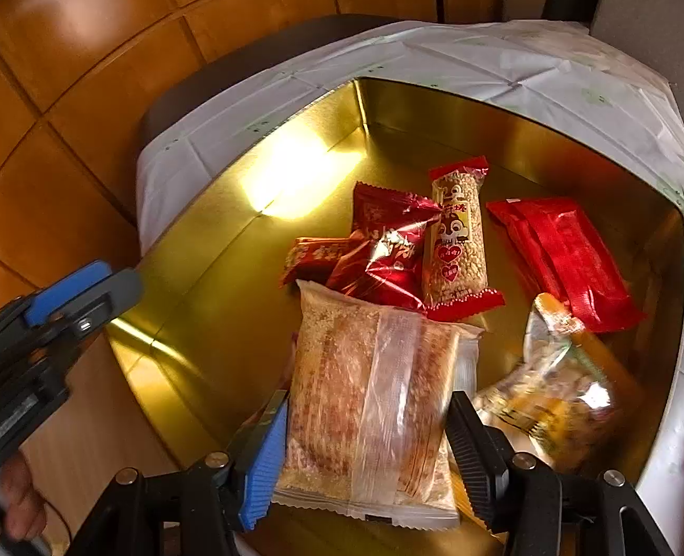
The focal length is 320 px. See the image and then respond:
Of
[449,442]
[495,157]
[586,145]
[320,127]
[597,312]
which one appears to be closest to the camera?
[449,442]

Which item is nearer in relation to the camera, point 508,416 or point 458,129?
point 508,416

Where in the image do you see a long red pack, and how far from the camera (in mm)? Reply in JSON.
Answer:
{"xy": [570, 261], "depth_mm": 146}

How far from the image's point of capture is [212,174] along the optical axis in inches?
11.85

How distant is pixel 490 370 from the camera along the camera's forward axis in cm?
14.6

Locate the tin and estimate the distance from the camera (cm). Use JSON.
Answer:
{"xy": [528, 145], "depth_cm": 18.7}

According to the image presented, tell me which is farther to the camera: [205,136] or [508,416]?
[205,136]

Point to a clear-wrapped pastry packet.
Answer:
[371, 408]

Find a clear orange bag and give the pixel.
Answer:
(555, 392)

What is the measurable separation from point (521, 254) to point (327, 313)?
0.128 metres

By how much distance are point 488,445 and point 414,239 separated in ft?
0.370

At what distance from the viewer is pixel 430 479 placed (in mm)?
91

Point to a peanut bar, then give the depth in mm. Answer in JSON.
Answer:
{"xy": [458, 240], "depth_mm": 159}

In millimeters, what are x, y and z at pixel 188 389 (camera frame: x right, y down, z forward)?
(-102, 70, 185)

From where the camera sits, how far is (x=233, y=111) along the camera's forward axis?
0.374 m

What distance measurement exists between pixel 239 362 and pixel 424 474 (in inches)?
5.19

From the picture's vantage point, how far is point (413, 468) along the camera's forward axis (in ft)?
0.305

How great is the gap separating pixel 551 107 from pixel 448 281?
0.267 m

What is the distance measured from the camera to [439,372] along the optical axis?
0.345 ft

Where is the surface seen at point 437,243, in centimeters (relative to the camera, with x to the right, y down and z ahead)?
(5.0, -1.9, 16.5)

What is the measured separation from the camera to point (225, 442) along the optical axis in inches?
6.36

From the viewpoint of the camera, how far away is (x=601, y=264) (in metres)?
0.139
